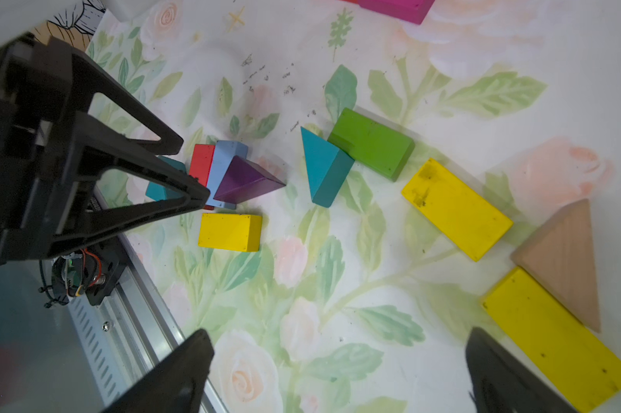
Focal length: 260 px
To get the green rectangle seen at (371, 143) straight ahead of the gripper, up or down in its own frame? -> In the gripper's frame, the vertical direction toward the green rectangle seen at (371, 143) is up.
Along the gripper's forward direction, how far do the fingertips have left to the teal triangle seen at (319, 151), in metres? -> Along where the gripper points, the separation between its tips and the teal triangle seen at (319, 151) is 0.116 metres.
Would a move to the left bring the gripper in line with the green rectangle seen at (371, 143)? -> No.
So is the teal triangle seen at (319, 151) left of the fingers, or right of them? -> With respect to the fingers, the teal triangle seen at (319, 151) is located on the left.
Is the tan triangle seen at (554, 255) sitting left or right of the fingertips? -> The side of the gripper that the tan triangle seen at (554, 255) is on is the right.
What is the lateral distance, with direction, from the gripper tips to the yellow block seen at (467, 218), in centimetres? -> The side offset from the fingertips to the yellow block seen at (467, 218) works out to 7.6 centimetres right.
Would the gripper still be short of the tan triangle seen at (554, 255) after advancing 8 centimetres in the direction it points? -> No.
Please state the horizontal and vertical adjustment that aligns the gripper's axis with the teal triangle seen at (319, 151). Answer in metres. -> To line the gripper up with the teal triangle seen at (319, 151) in its own frame, it should move 0.014 metres left and 0.029 metres up.
